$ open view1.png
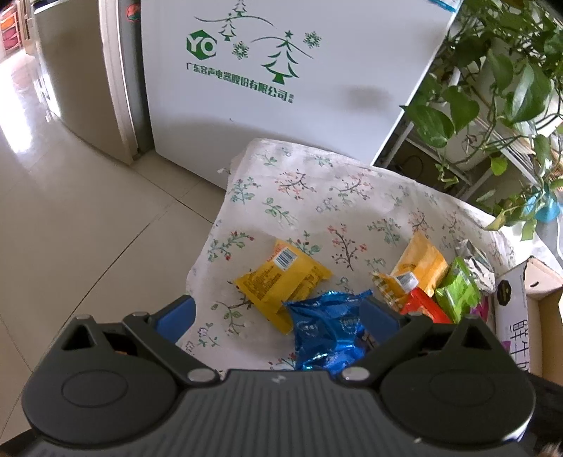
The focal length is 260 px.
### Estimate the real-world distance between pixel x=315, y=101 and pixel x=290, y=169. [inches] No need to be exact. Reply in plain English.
4 inches or so.

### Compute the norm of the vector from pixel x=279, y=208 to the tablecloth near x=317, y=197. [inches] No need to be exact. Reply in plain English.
Best guess: 2 inches.

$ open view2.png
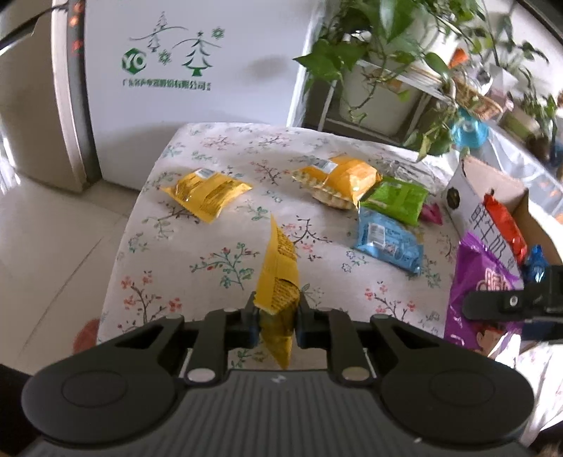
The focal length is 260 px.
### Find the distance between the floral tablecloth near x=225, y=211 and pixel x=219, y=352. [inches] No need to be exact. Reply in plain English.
Somewhere around 8 inches.

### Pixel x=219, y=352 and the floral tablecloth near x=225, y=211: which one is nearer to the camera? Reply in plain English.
Pixel x=219, y=352 is nearer the lens.

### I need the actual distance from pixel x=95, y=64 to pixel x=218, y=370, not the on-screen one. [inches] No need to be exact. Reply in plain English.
~26 inches

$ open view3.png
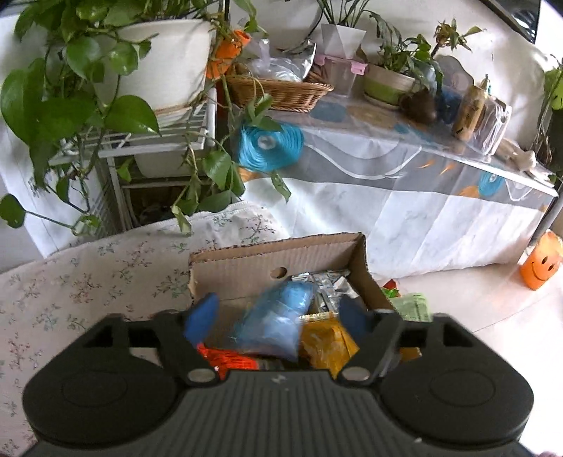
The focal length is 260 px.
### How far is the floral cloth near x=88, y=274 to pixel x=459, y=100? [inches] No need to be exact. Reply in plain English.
approx 36 inches

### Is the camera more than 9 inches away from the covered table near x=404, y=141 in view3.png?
Yes

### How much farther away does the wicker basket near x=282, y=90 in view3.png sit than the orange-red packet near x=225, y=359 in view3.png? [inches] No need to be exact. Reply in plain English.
Just about 8 inches.

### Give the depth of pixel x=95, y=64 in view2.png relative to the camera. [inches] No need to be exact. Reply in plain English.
It's roughly 15 inches from the lens.

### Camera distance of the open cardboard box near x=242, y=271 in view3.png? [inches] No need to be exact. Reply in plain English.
It's roughly 10 inches from the lens.

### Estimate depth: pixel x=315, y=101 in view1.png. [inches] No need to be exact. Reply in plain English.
I'd say 13 inches.

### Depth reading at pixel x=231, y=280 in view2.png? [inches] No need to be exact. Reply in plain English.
It's roughly 8 inches from the lens.

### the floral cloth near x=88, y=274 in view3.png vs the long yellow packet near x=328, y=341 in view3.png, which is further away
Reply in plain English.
The floral cloth, it's more distant.

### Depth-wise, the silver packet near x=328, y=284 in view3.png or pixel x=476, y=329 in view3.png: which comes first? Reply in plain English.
Pretty sure it's the silver packet near x=328, y=284 in view3.png.

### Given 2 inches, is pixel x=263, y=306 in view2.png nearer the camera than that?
No

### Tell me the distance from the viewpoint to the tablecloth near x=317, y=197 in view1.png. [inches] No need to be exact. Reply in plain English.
Roughly 13 inches.

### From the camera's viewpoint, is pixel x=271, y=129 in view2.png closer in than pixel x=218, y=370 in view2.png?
No

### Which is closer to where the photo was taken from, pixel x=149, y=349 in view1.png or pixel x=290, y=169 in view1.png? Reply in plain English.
Pixel x=149, y=349 in view1.png is the nearer one.

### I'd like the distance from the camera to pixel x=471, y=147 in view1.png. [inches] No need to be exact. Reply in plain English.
The camera is 12 inches from pixel x=471, y=147 in view1.png.

